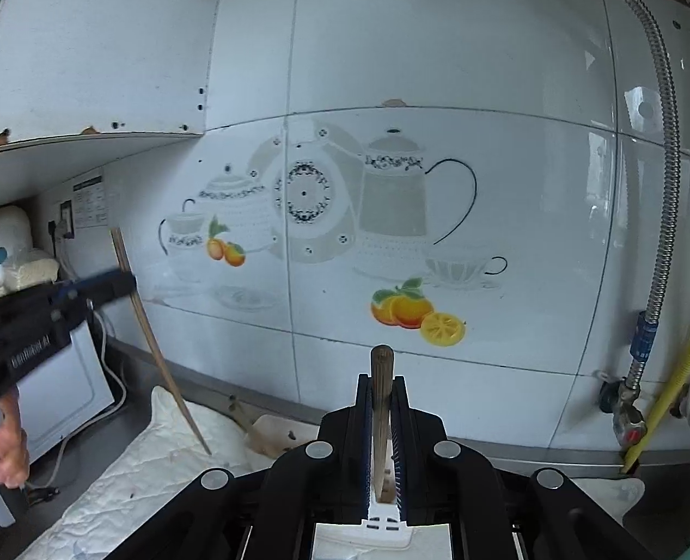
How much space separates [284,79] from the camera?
314mm

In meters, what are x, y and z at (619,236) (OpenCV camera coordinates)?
(0.252, -0.046, 0.233)

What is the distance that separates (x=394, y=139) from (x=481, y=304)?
7.04 inches

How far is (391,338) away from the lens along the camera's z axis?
0.352 meters

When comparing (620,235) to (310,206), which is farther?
(310,206)

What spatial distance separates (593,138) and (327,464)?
12.65 inches

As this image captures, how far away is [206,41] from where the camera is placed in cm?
32.2

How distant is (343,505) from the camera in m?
0.060

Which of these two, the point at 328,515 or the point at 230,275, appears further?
the point at 230,275

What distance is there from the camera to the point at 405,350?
0.349m

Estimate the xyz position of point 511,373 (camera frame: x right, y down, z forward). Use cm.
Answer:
(17.3, 9.7, 31.1)

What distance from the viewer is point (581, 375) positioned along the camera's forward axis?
11.01 inches

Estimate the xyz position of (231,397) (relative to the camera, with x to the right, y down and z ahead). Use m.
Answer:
(-0.170, 0.168, 0.452)

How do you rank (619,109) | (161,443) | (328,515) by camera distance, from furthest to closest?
(161,443) > (619,109) > (328,515)

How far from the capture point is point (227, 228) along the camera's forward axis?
1.290ft

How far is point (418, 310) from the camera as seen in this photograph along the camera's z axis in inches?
13.04

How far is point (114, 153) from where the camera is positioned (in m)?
0.370

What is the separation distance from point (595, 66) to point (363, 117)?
236 mm

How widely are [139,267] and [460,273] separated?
1.621 ft

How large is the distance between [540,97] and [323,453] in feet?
1.034

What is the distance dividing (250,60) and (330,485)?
1.353ft

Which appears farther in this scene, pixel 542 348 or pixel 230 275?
pixel 230 275

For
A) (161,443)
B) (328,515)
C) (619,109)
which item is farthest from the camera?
(161,443)
